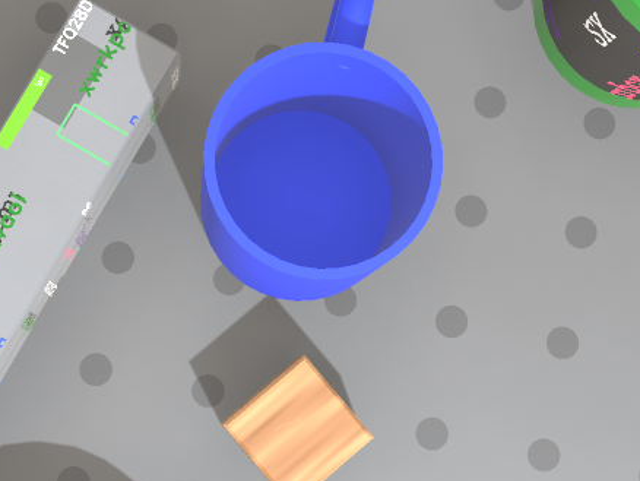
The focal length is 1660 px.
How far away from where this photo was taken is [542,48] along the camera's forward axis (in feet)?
1.875

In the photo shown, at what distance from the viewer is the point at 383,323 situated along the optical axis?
0.558 m

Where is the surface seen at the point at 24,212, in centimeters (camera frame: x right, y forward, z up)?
(-9.1, 50.9, 0.9)

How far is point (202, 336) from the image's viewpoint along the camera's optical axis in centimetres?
55.3

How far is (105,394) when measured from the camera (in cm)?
54.8

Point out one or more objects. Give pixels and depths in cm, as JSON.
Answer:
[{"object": "mug", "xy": [320, 160], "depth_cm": 55.7}, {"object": "cube", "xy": [297, 430], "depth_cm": 51.9}]

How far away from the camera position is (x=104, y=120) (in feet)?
1.685

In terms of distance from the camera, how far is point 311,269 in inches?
18.12

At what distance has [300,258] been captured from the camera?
0.554 m

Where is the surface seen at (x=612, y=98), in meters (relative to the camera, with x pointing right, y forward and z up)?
(0.098, 0.562, 0.047)

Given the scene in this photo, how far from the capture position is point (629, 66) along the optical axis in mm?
520
